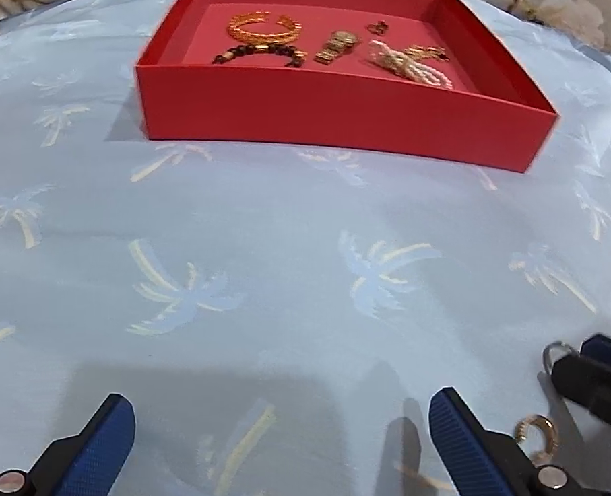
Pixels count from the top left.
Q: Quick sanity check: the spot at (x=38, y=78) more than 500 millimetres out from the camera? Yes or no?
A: No.
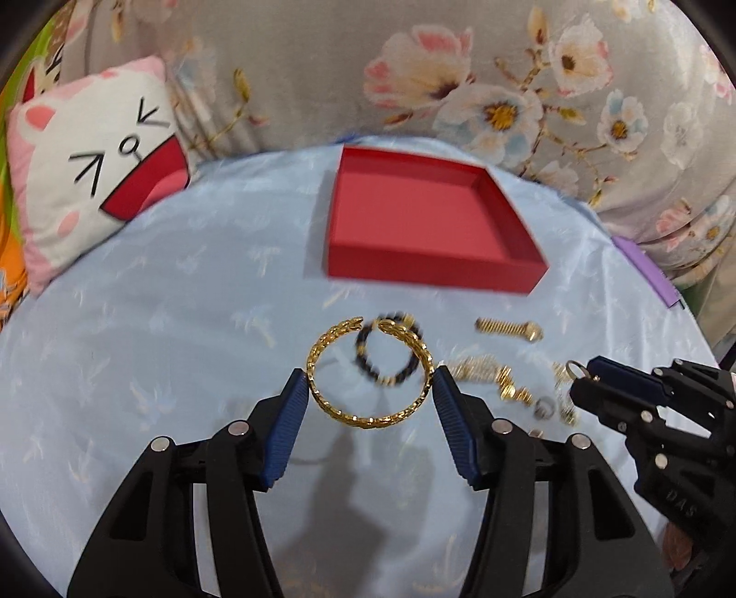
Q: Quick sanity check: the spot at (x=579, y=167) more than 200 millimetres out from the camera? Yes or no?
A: Yes.
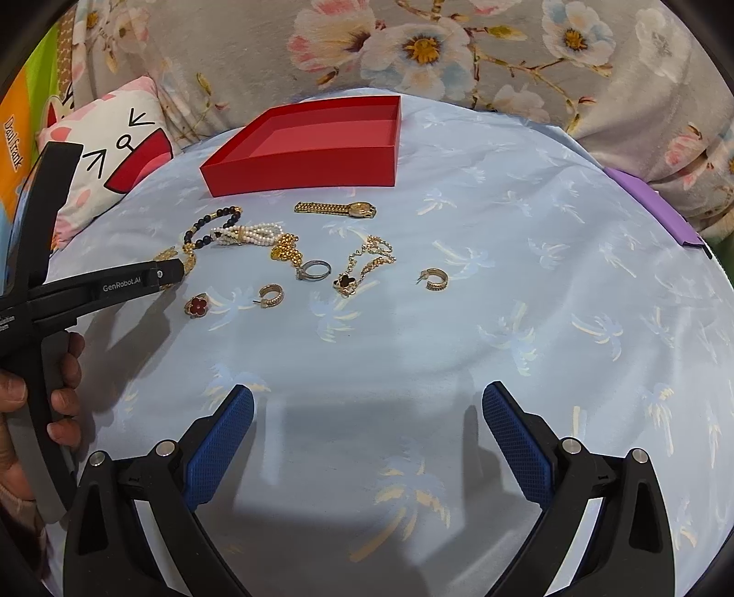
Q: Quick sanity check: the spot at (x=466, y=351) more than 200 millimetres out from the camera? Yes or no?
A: No.
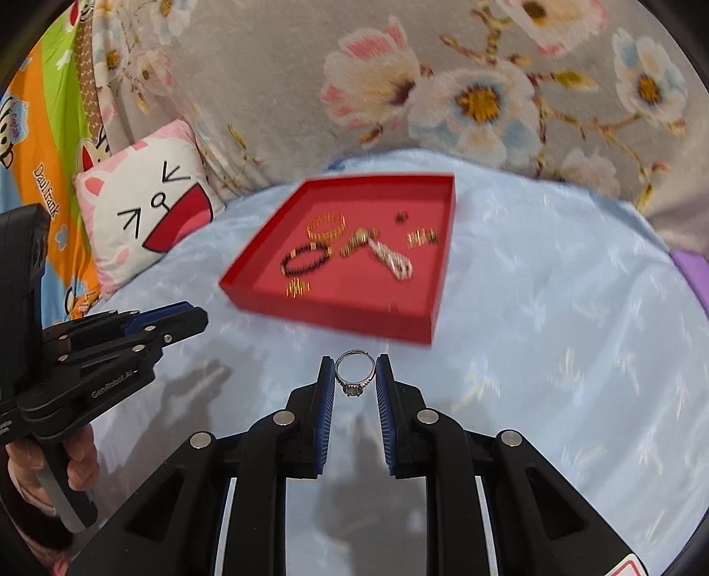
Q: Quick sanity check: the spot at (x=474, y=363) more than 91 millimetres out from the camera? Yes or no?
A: Yes.
